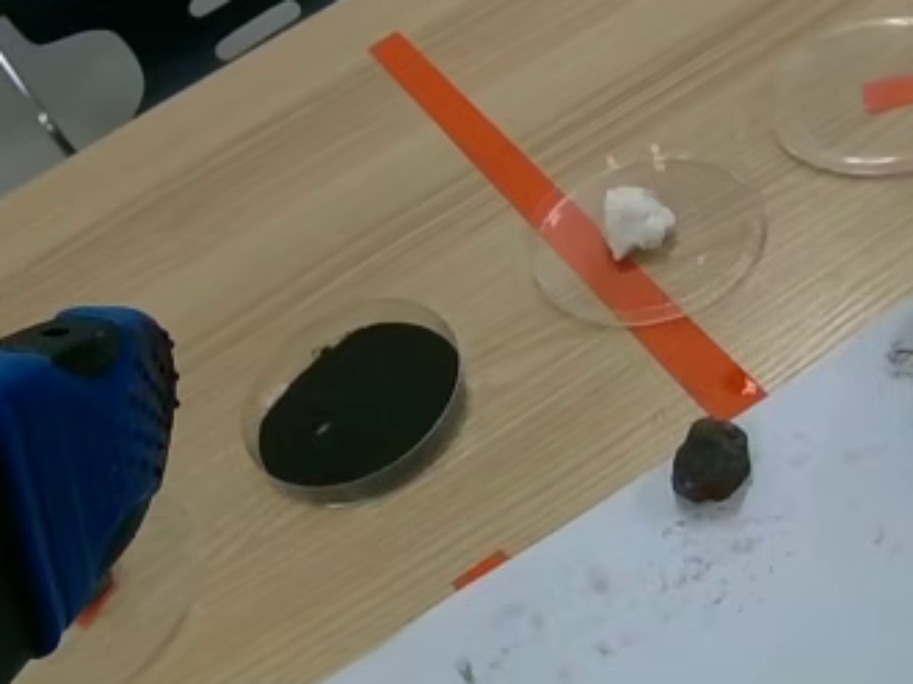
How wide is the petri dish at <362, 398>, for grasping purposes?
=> 8.8 cm.
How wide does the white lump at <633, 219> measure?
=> 2.7 cm.
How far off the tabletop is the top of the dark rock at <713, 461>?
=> 2.2 cm.
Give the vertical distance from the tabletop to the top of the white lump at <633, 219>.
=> 1.6 cm.
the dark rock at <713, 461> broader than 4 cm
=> Nope.
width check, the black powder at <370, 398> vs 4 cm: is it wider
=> Yep.
